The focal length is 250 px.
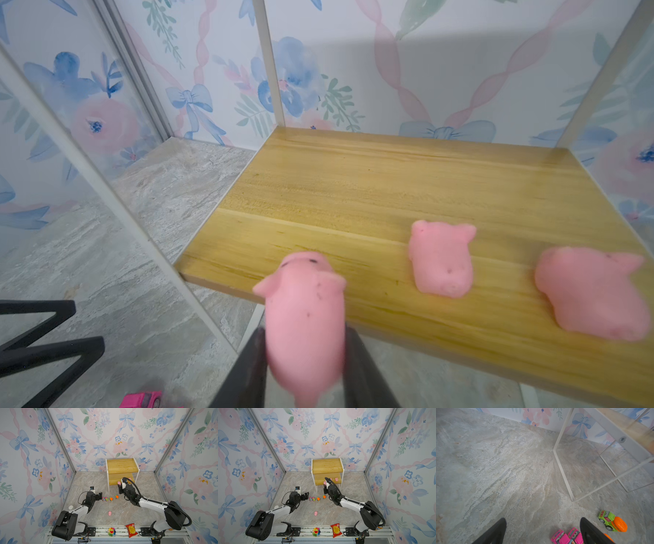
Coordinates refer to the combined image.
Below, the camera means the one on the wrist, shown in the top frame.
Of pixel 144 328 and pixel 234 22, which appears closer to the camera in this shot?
pixel 144 328

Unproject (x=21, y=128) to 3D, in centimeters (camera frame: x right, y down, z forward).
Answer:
(-56.8, -13.2, 40.2)

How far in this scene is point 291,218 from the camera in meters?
0.19

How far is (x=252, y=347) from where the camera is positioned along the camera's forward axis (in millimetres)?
79

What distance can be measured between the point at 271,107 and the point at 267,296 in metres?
0.50

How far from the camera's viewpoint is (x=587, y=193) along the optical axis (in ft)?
0.67

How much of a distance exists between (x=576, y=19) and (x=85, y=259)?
0.74m

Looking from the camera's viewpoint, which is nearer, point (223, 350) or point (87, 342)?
point (87, 342)

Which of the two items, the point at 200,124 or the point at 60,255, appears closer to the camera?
the point at 60,255

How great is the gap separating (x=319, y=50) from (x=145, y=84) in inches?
18.46

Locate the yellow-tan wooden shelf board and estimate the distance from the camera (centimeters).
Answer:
(351, 187), 21.6 centimeters

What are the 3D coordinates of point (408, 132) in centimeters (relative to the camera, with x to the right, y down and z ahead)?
(14.4, -12.3, 46.1)

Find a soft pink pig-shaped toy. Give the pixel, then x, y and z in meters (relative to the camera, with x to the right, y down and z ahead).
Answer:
[305, 308], at (-0.008, 0.033, 0.084)

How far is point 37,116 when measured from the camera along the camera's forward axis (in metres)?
0.09

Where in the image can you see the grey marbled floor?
[142,217]

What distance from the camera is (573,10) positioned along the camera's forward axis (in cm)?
31.3

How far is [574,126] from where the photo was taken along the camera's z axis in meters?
0.23

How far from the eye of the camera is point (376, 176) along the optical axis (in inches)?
8.85

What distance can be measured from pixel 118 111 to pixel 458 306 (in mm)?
757

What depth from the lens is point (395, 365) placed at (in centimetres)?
27.0
